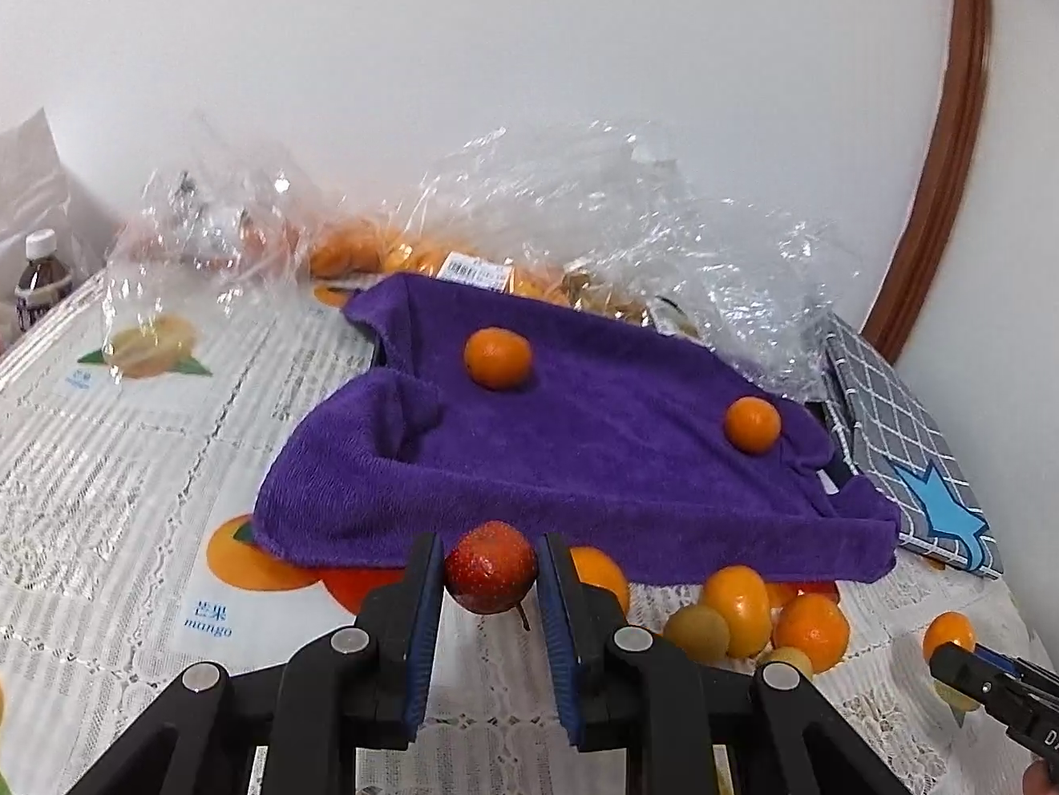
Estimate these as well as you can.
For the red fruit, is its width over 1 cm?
yep
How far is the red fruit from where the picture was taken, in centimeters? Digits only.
10.8
